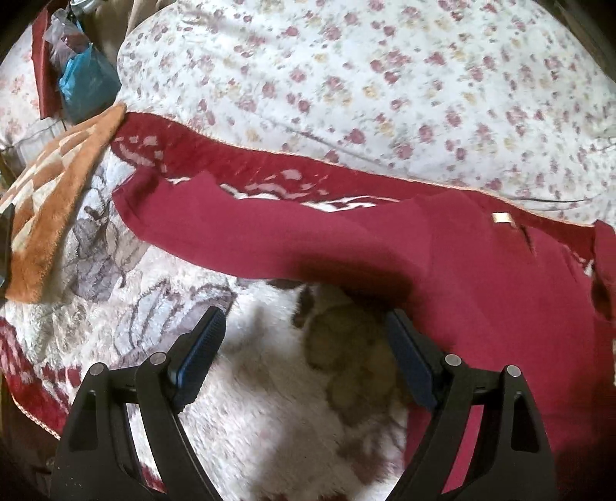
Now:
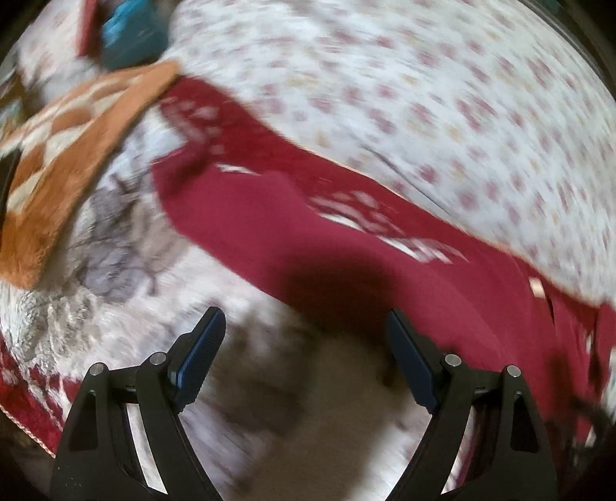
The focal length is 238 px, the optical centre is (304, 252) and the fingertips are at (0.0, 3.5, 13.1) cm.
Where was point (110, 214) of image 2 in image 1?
[88, 237]
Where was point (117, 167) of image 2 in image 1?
[88, 201]
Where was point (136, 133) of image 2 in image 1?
[98, 172]
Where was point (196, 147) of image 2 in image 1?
[146, 170]
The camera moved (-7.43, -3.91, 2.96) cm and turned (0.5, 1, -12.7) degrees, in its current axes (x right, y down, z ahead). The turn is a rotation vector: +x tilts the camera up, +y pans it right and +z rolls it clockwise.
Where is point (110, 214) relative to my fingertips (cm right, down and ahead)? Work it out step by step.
In image 1: (88, 237)
Lens distortion: too large to triangulate
Estimated depth: about 16.7 cm
Right of the camera: about -18.4 cm
Down from the camera: about -3.6 cm
Offset = (right, down, depth) - fingertips = (-18.4, -3.6, 16.7) - (0.0, 3.5, 13.1) = (-18.4, -7.1, 3.6) cm
If I closed now, would that point be between the fingertips? no
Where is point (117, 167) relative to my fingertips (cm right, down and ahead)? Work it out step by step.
In image 1: (88, 201)
Lens distortion: too large to triangulate
Estimated depth: about 17.3 cm
Right of the camera: about -19.0 cm
Down from the camera: about -8.6 cm
Offset = (right, down, depth) - fingertips = (-19.0, -8.6, 17.3) - (0.0, 3.5, 13.1) = (-19.0, -12.1, 4.2) cm
If I closed now, would that point be between the fingertips? no
